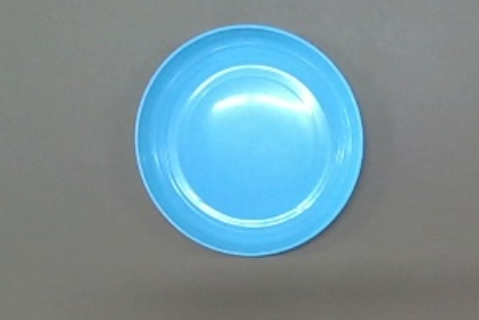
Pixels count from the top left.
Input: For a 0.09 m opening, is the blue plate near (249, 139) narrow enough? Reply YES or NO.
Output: NO.
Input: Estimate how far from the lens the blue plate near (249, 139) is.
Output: 0.551 m or so.
